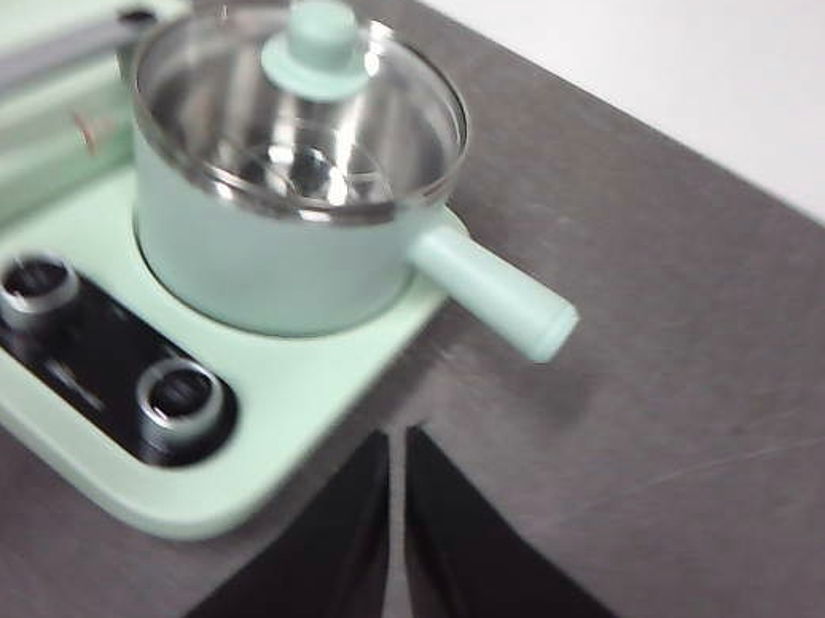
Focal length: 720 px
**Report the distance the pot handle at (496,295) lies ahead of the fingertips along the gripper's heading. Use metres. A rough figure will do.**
0.20 m

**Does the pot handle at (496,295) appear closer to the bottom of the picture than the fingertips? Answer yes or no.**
no

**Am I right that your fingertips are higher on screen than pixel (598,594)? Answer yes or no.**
yes

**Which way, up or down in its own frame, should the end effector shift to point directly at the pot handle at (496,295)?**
down

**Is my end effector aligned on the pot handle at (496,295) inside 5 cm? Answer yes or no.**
no

